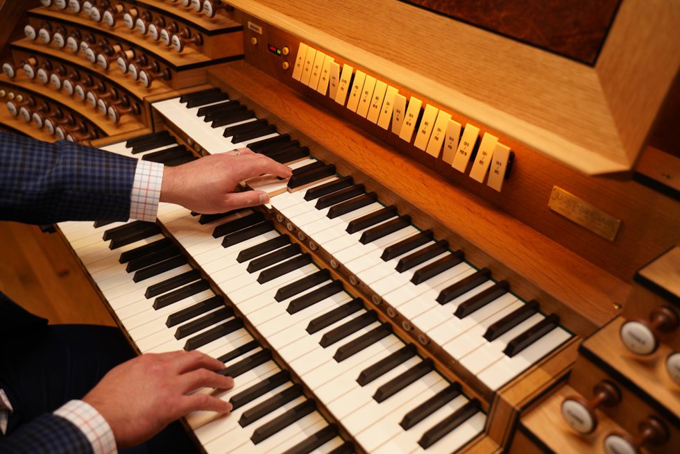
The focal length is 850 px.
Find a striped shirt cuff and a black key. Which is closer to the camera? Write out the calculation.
Striped shirt cuff: at (146, 191), depth ≈ 105.4 cm
Black key: at (283, 421), depth ≈ 91.2 cm
Compare the depths: 91.2 < 105.4
Closer to the camera: black key
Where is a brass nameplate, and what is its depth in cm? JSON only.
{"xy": [583, 214], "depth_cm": 94.3}
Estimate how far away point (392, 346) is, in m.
0.964
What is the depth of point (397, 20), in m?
0.958
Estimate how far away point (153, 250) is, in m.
1.128
